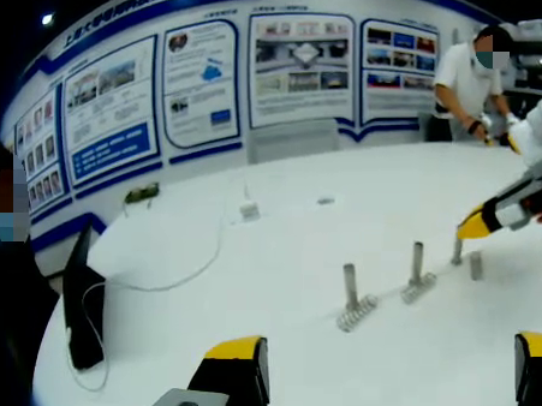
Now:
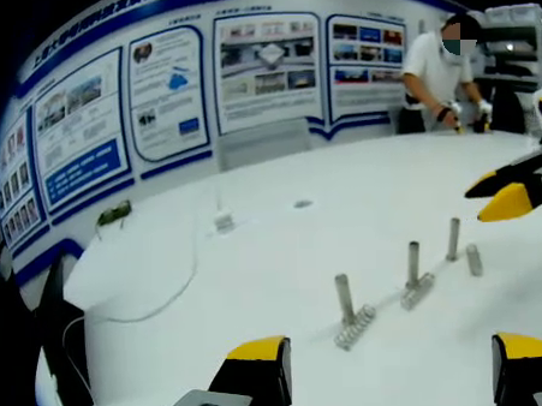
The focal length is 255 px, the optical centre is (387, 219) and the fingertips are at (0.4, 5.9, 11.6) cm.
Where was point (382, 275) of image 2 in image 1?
[388, 267]
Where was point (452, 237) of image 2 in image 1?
[457, 243]
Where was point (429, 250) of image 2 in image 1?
[433, 252]
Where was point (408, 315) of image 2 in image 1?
[408, 308]
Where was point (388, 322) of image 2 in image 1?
[389, 312]
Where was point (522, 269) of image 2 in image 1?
[522, 277]
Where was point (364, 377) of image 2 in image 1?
[358, 357]
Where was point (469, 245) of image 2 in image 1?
[473, 252]
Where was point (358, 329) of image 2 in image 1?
[360, 315]
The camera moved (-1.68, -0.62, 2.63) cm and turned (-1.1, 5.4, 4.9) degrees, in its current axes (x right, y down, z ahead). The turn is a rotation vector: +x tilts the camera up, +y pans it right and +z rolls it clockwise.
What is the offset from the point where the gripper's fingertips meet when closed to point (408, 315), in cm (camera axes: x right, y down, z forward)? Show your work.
Match in image 1: (408, 308)
Lens distortion: small
With the camera's turn undone = (408, 308) rotated by (1.1, -5.4, -4.9) degrees = (391, 301)
Parallax in x = 391 - 408 = -17 px
Pixels from centre = 391 - 387 = 4 px
Depth = (focal length · move right - pixels from centre · move ahead) / parallax = (255 · (-1.68) - 4 · 2.63) / (-17) = (-428.4 - 10.52) / (-17) = -438.92 / (-17) = 25.8 cm
Right of the camera ≈ 2.2 cm
Down from the camera ≈ 10.3 cm
Offset = (right, down, depth) - fingertips = (2.2, 10.3, 25.8) - (0.4, 5.9, 11.6) = (1.8, 4.4, 14.2) cm
Between the fingers? no
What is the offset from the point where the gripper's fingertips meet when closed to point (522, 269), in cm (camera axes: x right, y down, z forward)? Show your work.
Match in image 1: (522, 277)
Lens distortion: too large to triangulate
Depth ≈ 30.0 cm
Right of the camera ≈ 17.9 cm
Down from the camera ≈ 6.7 cm
Offset = (right, down, depth) - fingertips = (17.9, 6.7, 30.0) - (0.4, 5.9, 11.6) = (17.5, 0.8, 18.4) cm
Between the fingers? no
